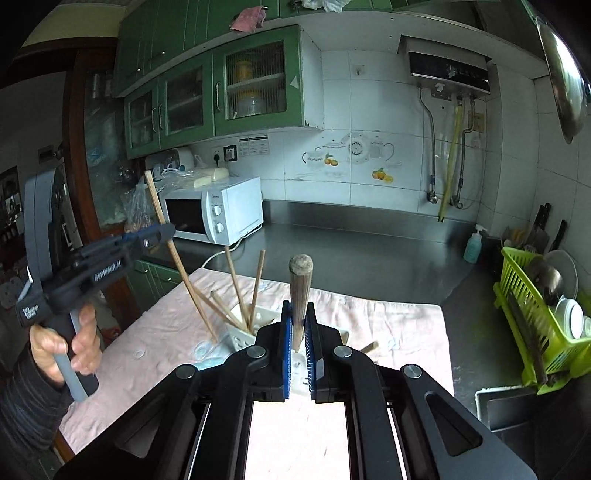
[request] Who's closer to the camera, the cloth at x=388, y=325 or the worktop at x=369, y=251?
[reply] cloth
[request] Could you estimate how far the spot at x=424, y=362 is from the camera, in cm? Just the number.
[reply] 38.5
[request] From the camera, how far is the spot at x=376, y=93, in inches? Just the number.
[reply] 30.5
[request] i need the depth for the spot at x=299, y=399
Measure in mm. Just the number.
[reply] 346
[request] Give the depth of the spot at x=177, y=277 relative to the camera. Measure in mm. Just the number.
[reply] 883
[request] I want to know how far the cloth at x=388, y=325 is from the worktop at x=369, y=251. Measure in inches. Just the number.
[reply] 16.7
